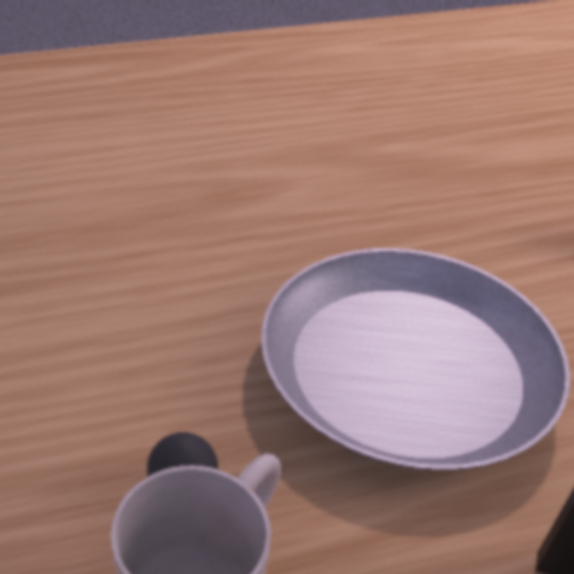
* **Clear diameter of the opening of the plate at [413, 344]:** 18.5 centimetres
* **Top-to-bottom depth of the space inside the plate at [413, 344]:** 2.0 centimetres
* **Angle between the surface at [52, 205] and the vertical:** 90 deg
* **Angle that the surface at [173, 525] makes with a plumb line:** 5 deg
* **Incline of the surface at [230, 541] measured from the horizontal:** 84 deg
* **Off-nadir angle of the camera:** 49 deg
